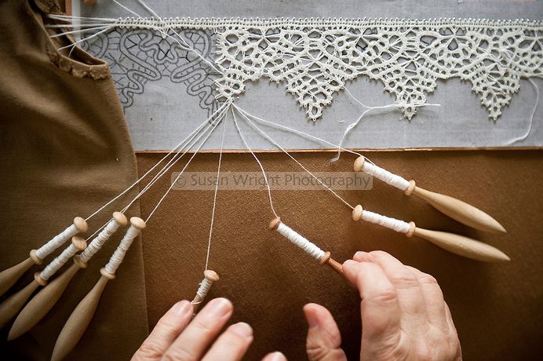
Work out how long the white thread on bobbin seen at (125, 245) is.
About 0.038 meters.
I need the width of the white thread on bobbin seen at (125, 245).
About 0.006 meters.
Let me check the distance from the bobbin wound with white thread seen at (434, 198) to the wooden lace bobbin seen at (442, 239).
About 0.027 meters.
